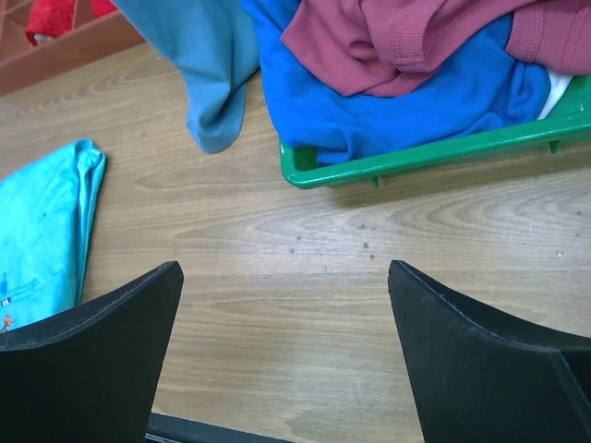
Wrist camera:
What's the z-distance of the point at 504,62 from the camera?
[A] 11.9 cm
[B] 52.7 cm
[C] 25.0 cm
C
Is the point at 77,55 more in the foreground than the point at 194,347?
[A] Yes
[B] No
B
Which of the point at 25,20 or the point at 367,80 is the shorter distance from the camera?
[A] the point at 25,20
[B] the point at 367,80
B
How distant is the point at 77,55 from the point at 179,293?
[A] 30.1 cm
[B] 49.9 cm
B
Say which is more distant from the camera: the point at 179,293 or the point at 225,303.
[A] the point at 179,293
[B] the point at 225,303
B
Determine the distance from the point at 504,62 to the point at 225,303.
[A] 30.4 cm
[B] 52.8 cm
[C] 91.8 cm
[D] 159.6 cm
A
